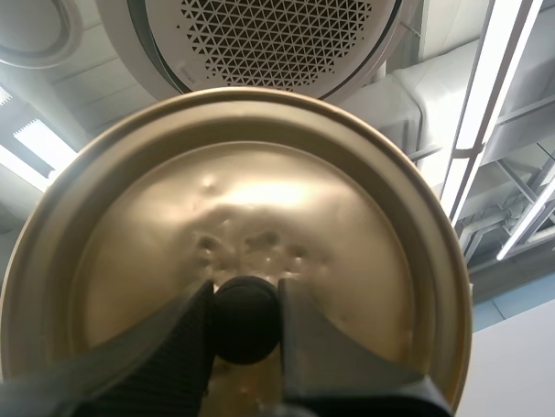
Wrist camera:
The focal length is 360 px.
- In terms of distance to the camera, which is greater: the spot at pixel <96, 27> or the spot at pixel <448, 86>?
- the spot at pixel <448, 86>
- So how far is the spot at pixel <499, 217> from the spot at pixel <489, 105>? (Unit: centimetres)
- approx. 229 centimeters
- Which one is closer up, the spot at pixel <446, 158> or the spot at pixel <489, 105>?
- the spot at pixel <489, 105>
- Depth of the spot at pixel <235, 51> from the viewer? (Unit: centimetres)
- approx. 97 centimeters
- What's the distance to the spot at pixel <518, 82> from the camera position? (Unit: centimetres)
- approx. 168 centimeters
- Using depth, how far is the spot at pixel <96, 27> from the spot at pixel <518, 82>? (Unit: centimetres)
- approx. 191 centimeters
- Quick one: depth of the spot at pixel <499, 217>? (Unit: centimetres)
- approx. 340 centimeters
